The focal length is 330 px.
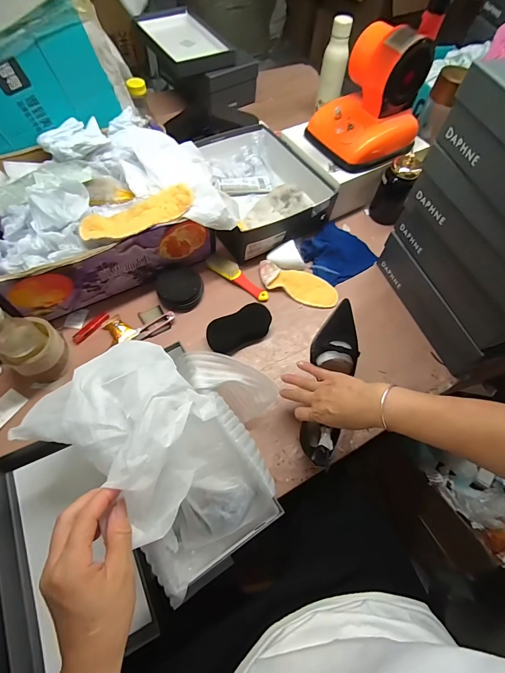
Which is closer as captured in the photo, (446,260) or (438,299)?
(446,260)

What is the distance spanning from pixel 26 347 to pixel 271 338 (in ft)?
1.394

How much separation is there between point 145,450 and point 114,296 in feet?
1.495

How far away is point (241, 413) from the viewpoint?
54.6 cm

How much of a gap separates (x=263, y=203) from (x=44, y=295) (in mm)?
500

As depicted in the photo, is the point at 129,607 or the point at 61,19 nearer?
the point at 129,607

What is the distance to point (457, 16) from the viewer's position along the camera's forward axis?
998 millimetres

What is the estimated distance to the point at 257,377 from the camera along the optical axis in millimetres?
510

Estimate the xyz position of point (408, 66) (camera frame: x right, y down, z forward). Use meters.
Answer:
(0.308, -0.532, 0.651)

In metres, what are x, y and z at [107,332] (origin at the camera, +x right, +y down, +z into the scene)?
(-0.280, -0.007, 0.640)

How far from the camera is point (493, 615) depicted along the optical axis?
1007 mm

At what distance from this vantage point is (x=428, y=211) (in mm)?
546

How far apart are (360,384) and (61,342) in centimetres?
49.2

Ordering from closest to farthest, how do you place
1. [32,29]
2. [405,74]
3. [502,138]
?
1. [502,138]
2. [32,29]
3. [405,74]

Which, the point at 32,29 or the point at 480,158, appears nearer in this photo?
the point at 480,158

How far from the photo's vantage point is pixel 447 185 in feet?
1.624

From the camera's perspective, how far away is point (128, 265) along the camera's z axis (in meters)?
0.628

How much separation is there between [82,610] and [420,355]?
0.644 metres

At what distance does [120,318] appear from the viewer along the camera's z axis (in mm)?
649

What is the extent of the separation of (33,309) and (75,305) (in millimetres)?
69

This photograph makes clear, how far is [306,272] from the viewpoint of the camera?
0.720 m

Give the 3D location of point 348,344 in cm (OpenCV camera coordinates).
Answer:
(14.6, 1.2, 50.5)

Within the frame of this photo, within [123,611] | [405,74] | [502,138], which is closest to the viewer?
[123,611]
